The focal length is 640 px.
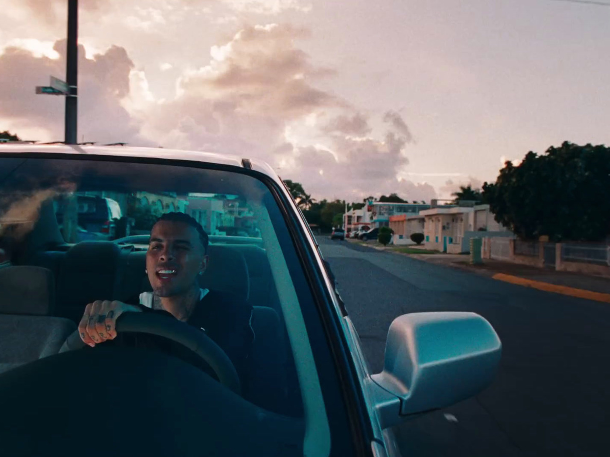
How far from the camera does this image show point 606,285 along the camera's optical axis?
1592cm

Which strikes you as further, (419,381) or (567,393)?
(567,393)

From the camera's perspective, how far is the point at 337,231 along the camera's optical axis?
69005mm

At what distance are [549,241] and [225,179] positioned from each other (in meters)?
23.9

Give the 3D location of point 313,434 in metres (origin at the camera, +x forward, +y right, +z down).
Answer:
(1.27, 0.02, 0.41)

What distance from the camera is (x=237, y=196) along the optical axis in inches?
65.9

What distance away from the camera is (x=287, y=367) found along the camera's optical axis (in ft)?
4.78

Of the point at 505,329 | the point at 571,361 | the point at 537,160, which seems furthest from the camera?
the point at 537,160

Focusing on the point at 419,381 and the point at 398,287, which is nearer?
the point at 419,381

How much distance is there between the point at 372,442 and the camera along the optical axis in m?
1.24

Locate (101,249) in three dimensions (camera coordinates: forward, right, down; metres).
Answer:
(1.74, -0.56, 0.06)

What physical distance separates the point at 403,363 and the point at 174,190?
75 centimetres

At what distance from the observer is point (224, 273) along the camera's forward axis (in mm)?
1660

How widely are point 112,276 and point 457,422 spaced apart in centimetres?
337

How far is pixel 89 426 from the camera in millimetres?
1166

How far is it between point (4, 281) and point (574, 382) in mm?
5491

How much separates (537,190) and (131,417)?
24.1 metres

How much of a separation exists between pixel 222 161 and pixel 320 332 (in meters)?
0.56

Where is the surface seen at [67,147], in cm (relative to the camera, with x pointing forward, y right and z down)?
(175, -65, -22)

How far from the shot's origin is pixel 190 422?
121cm

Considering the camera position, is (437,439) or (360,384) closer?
(360,384)

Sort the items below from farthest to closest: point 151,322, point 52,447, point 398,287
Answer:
point 398,287 > point 151,322 > point 52,447

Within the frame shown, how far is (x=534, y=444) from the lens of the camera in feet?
13.1
